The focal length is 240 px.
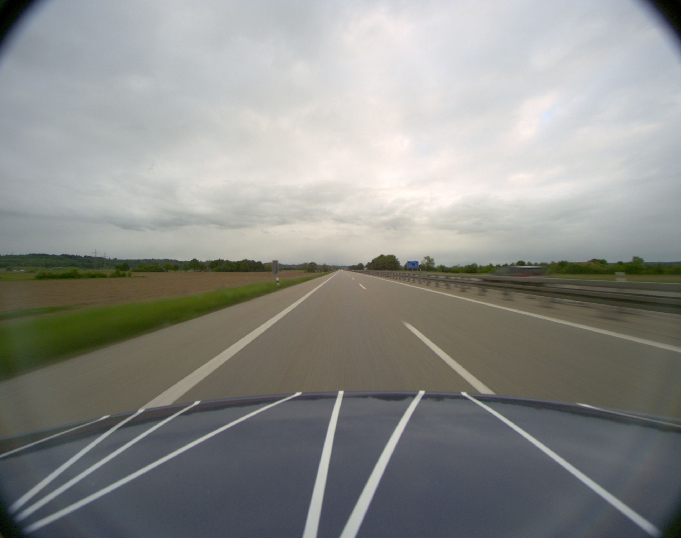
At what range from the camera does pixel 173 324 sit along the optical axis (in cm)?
762

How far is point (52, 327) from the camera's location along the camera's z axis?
6.27 metres

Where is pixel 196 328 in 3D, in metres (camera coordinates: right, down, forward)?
(-4.50, 1.75, 7.40)

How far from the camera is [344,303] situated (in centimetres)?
1120

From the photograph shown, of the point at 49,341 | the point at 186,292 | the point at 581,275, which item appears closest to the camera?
the point at 49,341

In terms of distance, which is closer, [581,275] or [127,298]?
[581,275]

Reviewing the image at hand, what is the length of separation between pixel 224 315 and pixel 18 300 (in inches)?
1177

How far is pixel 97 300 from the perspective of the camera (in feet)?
75.4

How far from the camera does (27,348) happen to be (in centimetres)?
466

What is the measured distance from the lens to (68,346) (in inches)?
195

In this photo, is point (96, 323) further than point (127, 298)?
No

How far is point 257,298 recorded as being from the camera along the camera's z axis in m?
14.7

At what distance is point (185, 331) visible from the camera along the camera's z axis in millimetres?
7060

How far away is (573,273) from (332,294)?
43.5 ft

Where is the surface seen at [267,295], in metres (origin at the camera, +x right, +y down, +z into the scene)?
(-5.04, 1.64, 16.14)

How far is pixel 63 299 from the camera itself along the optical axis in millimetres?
23632

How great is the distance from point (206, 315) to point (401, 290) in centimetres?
1185

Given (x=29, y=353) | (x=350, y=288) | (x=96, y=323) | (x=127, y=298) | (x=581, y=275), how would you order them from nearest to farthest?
(x=29, y=353) < (x=96, y=323) < (x=581, y=275) < (x=350, y=288) < (x=127, y=298)

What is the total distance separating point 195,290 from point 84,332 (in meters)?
30.0

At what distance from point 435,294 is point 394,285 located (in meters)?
7.07

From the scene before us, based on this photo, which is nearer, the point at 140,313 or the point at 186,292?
the point at 140,313

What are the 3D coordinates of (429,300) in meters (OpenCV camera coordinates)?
(4.12, 1.36, 11.21)

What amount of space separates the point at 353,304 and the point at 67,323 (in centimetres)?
907
